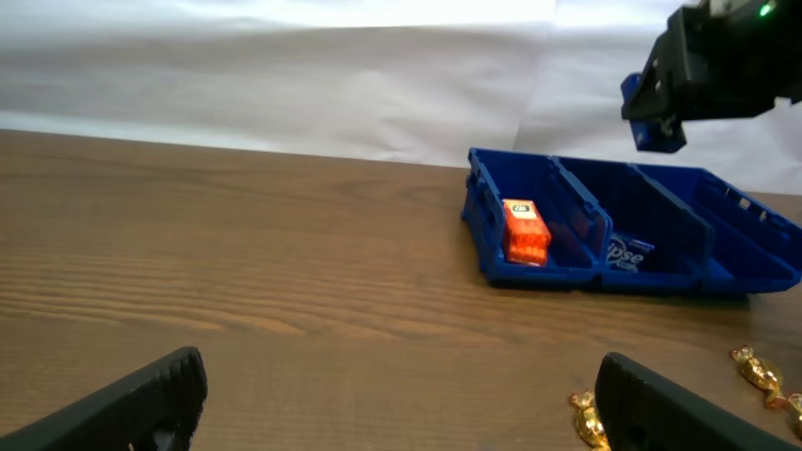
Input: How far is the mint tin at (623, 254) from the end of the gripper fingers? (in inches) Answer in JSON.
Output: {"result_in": 15.8}
